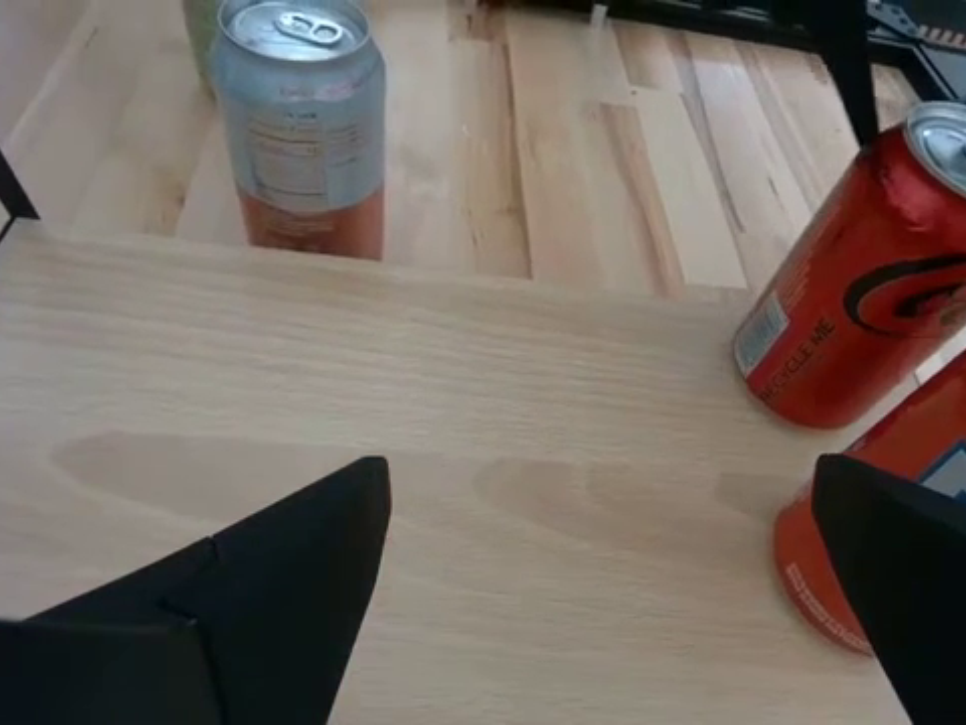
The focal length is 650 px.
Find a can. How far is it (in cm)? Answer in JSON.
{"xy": [930, 228], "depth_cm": 21.0}
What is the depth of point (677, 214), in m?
0.428
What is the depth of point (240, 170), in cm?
27.5
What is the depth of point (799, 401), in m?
0.282
